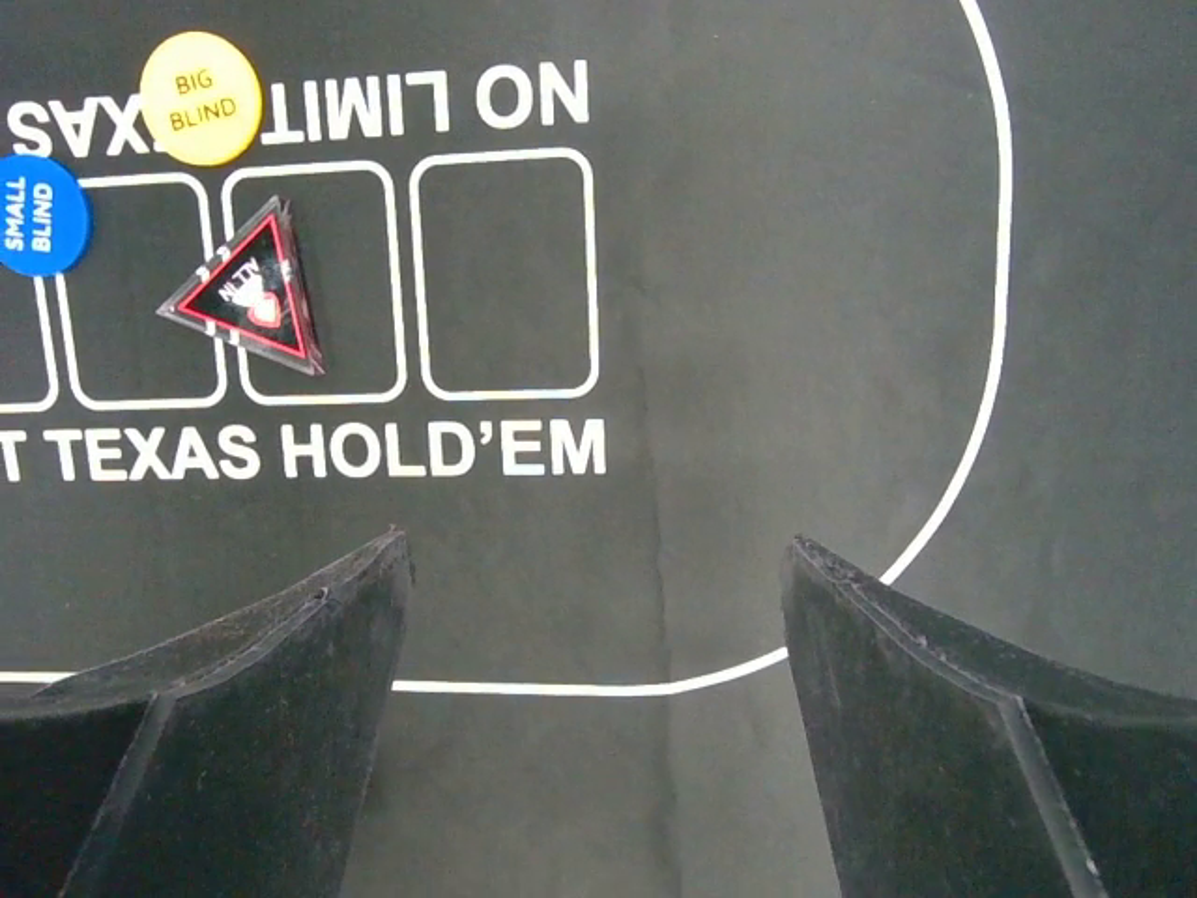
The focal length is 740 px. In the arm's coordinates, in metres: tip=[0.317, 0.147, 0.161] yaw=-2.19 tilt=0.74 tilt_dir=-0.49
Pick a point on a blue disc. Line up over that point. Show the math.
Blue disc: at (43, 204)
Going straight down, the gripper lands at: (639, 458)
Error right in the image: about -0.247 m
Error up in the image: about 0.102 m
Image right, in the arm's axes = (cos(yaw), sin(yaw)) = (cos(-2.19), sin(-2.19)) = (-0.580, -0.814)
Image up, in the arm's axes = (-sin(yaw), cos(yaw)) = (0.814, -0.580)
Move = error right * image right + error up * image up = -0.247 * (-0.580, -0.814) + 0.102 * (0.814, -0.580) = (0.226, 0.142) m
Target = tip + move = (0.317, 0.147) + (0.226, 0.142) = (0.543, 0.289) m
Distance to move = sqrt(0.226^2 + 0.142^2) = 0.267 m
Lined up before the move (within 0.02 m)? 0.267 >= 0.02, so no
